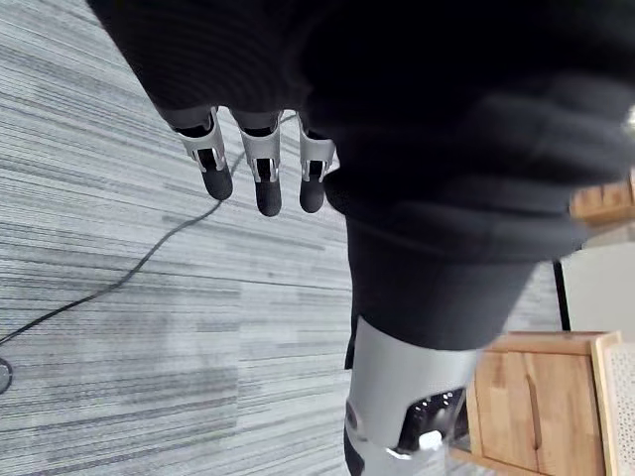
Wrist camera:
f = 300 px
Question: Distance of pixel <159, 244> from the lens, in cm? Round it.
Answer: 55 centimeters from the camera.

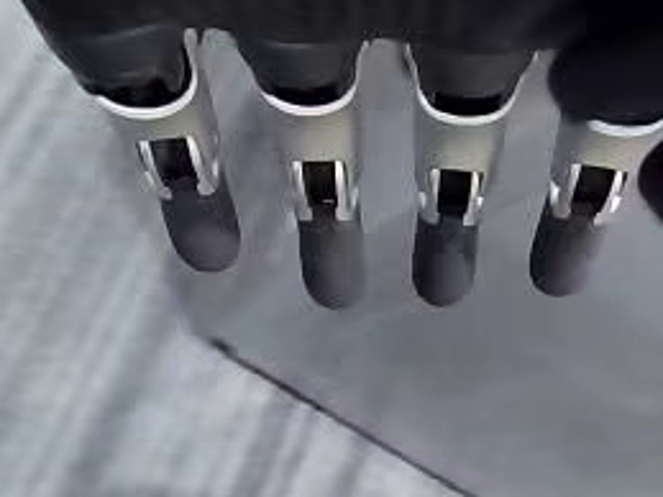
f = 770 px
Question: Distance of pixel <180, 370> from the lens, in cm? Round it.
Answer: 67 centimeters from the camera.

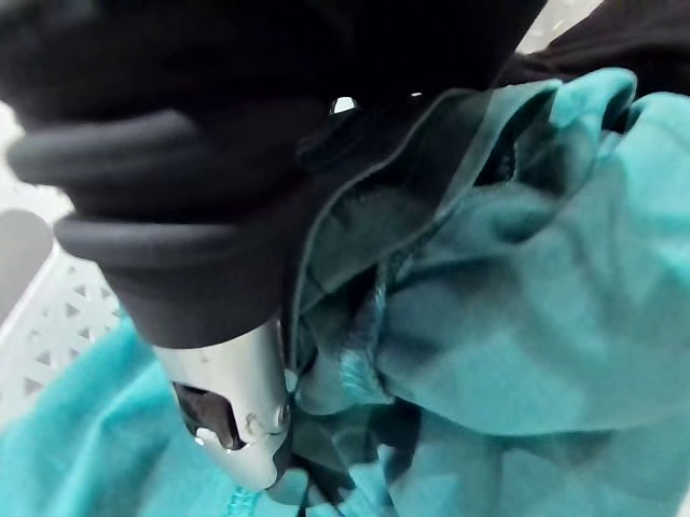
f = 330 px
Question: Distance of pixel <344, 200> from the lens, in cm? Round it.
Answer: 7 centimeters from the camera.

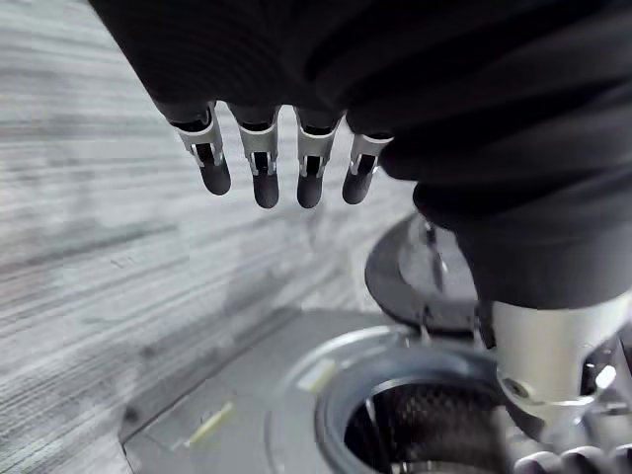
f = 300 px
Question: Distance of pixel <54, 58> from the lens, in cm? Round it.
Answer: 46 centimeters from the camera.

